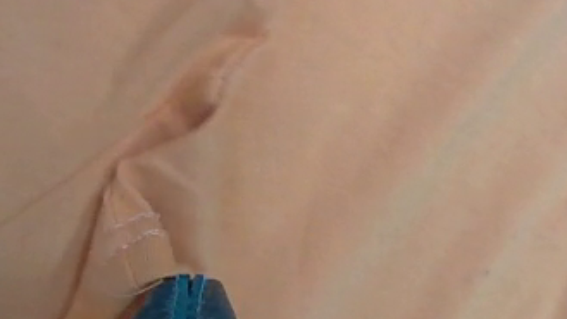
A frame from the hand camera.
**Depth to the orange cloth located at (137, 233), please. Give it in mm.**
163 mm

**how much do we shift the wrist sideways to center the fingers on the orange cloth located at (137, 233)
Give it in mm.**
left 14 mm

